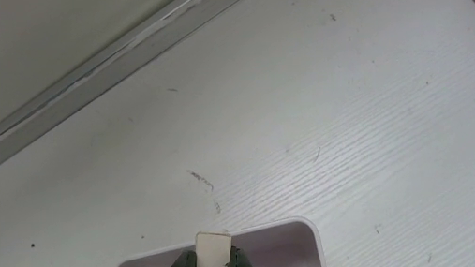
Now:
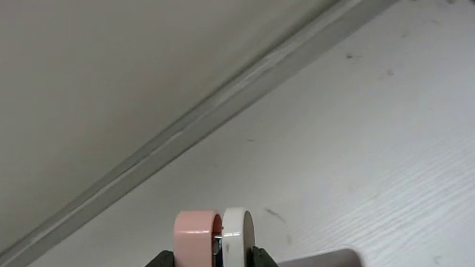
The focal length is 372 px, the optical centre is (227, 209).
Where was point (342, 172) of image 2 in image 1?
[278, 130]
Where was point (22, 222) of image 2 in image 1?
out of view
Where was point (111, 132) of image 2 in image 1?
out of view
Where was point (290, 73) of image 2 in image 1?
[220, 11]
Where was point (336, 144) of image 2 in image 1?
[272, 98]
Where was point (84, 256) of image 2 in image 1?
out of view
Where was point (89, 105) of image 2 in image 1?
out of view
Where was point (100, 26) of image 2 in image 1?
out of view
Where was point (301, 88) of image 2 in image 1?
[232, 29]
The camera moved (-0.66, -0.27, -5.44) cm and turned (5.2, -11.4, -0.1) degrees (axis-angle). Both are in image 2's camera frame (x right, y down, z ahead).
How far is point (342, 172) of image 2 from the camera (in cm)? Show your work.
In image 1: (278, 130)
Lens distortion: small
With the camera's turn undone = (278, 130) rotated by (-5.2, 11.4, 0.1) degrees = (355, 162)
Shift in x = 355 - 342 = 13 px
Pixels from centre = 355 - 227 = 128 px
Depth = (focal length · move right - pixels from centre · move ahead) / shift = (372 · (-0.66) - 128 · (-5.44)) / 13 = (-245.52 - (-696.32)) / 13 = 450.8 / 13 = 34.7 cm
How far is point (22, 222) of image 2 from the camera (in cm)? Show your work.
In image 1: out of view, so can't triangulate
Depth by eye ≈ 48.5 cm
